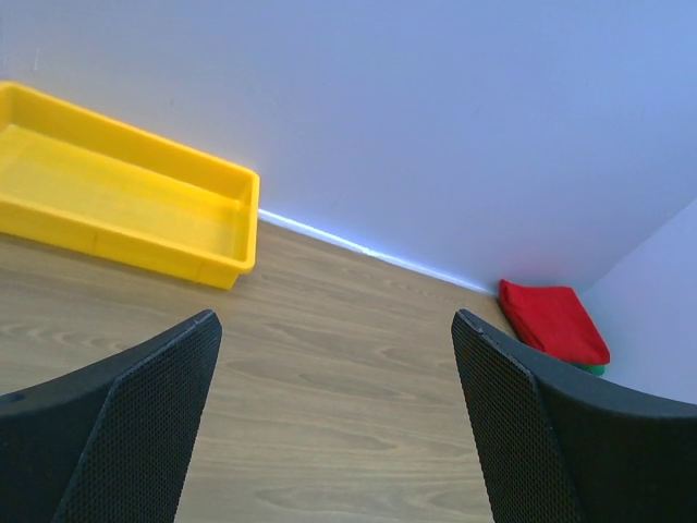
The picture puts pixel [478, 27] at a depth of 61 centimeters.
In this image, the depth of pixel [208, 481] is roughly 41 centimeters.
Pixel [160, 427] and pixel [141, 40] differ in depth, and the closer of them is pixel [160, 427].
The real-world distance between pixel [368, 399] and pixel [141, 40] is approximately 58 centimeters.
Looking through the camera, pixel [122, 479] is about 9 centimeters away.
